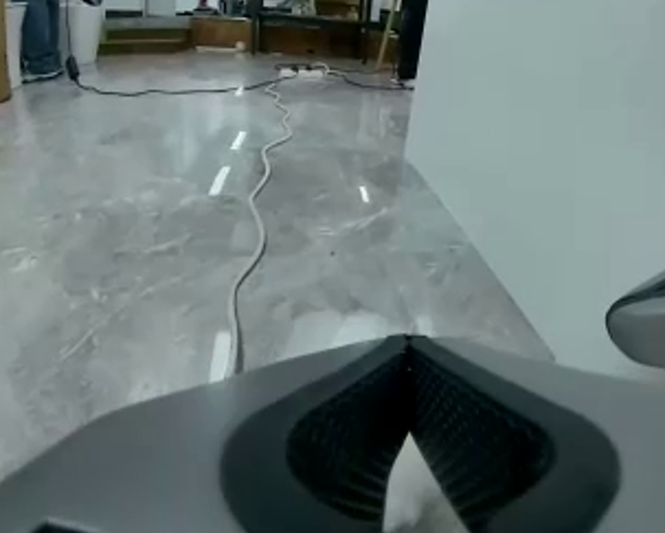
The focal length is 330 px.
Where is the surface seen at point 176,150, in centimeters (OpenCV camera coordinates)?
(-35.5, -24.1, 69.3)

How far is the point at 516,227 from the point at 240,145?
2.038ft

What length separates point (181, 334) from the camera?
336 mm

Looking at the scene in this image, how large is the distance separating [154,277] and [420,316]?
310 millimetres

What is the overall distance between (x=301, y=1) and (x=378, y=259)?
3.10 m

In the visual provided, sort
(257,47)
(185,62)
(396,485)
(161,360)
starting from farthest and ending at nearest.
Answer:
(257,47) > (185,62) > (161,360) > (396,485)

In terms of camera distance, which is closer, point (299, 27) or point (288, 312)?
point (288, 312)

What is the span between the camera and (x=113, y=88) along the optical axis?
1.15 metres

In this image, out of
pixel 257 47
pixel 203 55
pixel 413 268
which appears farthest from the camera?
pixel 257 47

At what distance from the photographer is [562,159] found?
27.0 cm

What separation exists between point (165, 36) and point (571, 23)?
10.564 ft

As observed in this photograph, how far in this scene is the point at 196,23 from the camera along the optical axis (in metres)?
2.44

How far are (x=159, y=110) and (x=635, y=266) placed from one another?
1175mm

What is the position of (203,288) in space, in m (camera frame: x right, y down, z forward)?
(-0.147, 0.028, 0.386)

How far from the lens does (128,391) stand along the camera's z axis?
28.3cm

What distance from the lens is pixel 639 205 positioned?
19.3cm

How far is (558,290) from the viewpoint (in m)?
0.30

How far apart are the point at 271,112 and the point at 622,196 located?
0.97 metres

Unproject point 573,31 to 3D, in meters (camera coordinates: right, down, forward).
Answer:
(0.233, -0.222, 0.213)

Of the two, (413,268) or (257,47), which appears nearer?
(413,268)

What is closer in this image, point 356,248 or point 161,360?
point 161,360

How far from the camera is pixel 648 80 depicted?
6.14 inches

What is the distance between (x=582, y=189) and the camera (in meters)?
0.25
